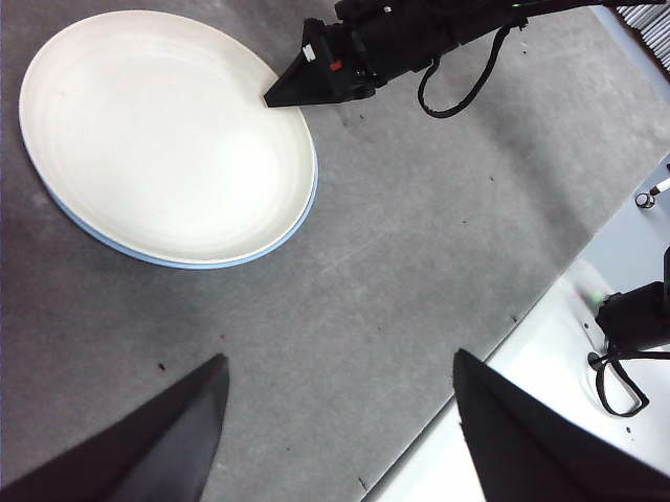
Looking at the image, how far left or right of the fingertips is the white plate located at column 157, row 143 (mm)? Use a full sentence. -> In the left-right direction, the white plate located at column 157, row 143 is displaced from the claw by 140 millimeters to the left.
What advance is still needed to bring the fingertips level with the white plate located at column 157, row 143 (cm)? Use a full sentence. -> Along the gripper's pointing direction, the white plate located at column 157, row 143 lies ahead of the fingertips by 25.8 centimeters.
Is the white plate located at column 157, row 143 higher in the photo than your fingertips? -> Yes.
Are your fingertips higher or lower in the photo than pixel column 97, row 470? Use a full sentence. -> The fingertips are higher in the photo.
